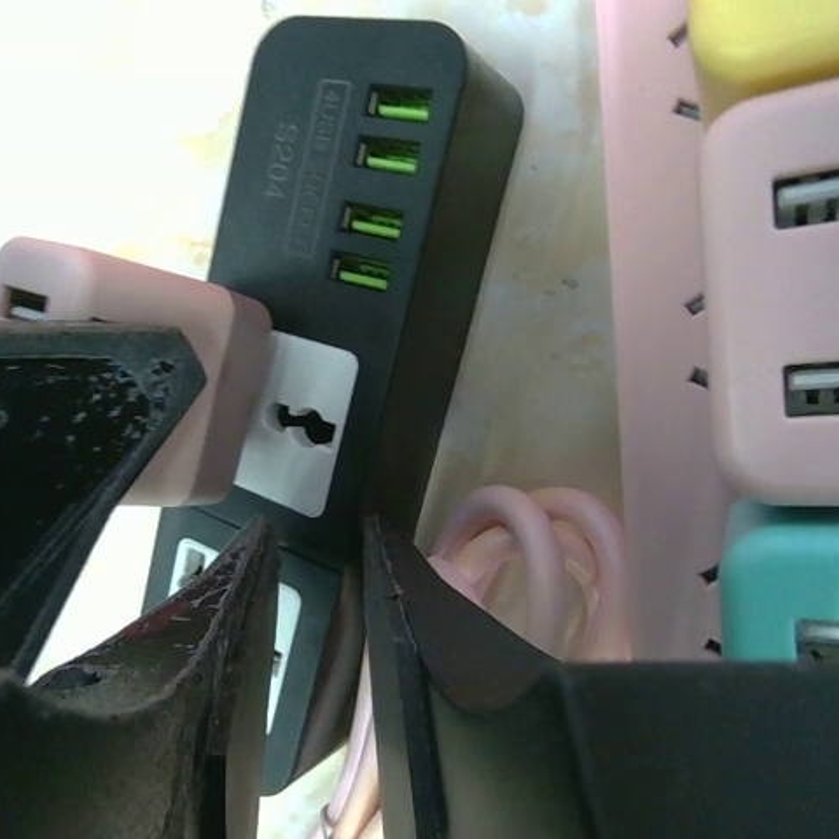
When the pink power strip @ (x=675, y=493) is moved to the black power strip @ (x=378, y=135), does it go right or left in the photo? -> left
To drag the pink power strip @ (x=675, y=493) across to the black power strip @ (x=378, y=135), does it go up or down in the image? -> up
